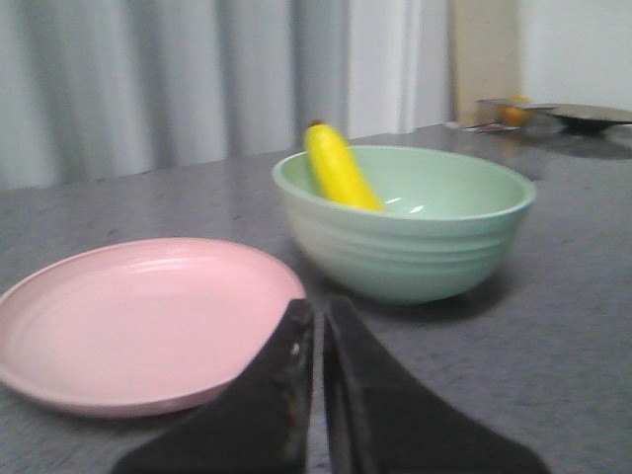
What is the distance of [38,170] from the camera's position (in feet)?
2.028

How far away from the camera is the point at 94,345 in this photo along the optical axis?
0.306 m

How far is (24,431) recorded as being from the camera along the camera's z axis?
0.812 feet

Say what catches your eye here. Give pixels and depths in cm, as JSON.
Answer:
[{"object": "pink plate", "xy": [138, 321], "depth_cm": 33.3}]

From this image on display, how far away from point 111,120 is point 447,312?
51.9cm

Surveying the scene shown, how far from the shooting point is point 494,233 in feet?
1.029

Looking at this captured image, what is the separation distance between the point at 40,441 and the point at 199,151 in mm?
543

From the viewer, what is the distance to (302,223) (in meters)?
0.351

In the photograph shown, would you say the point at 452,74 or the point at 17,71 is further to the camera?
the point at 452,74

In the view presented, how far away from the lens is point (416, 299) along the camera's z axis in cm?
34.6

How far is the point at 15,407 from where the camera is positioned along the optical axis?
26.1 centimetres

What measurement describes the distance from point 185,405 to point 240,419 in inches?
7.98

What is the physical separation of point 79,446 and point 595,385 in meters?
0.297

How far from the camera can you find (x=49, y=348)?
296 mm

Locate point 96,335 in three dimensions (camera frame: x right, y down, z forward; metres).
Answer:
(-0.142, 0.076, 0.316)

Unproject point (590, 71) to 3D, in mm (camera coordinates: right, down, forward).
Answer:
(576, -307, 1037)

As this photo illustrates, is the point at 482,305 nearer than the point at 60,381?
No

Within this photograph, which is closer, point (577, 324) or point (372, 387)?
point (372, 387)
